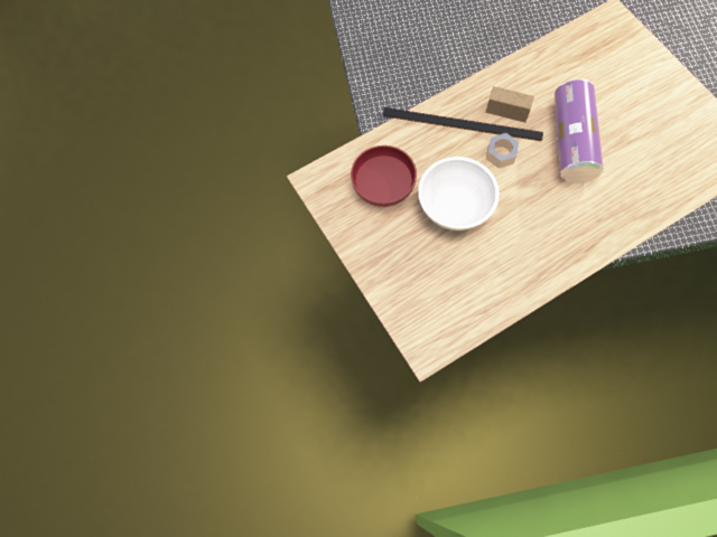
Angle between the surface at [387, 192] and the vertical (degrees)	90
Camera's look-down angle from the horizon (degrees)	69
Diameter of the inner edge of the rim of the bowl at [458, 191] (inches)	4
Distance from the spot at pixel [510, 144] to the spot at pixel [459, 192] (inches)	4
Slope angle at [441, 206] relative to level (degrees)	1
